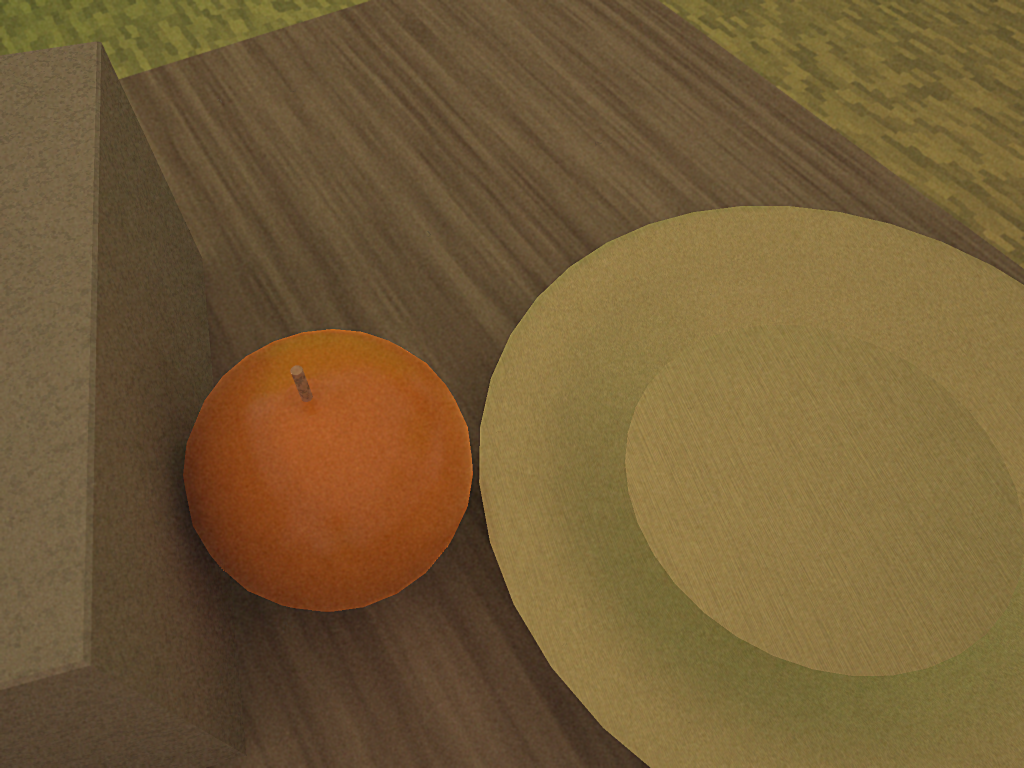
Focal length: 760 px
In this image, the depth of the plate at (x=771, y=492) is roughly 22 cm.
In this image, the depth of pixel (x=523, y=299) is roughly 27 cm.
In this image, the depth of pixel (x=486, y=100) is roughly 33 cm.
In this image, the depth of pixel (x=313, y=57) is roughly 35 cm.
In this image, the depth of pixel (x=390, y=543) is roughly 17 cm.
